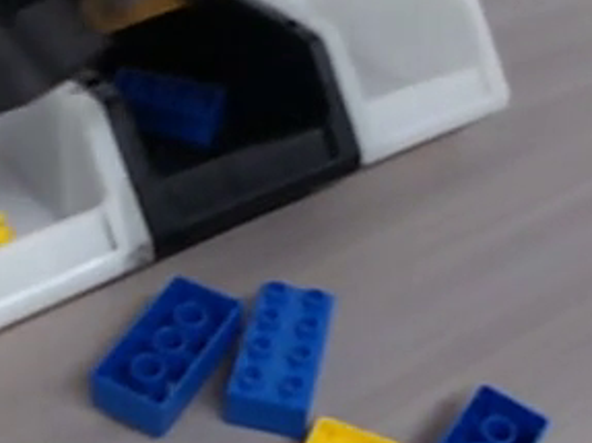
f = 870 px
(1) If you kept only the pixel columns with index below width / 2, would the small blue brick at column 180, row 336 still be visible?
Solution: Yes.
(2) Turn this picture through a half turn: is the small blue brick at column 180, row 336 then on the right or left of it?
Solution: Right.
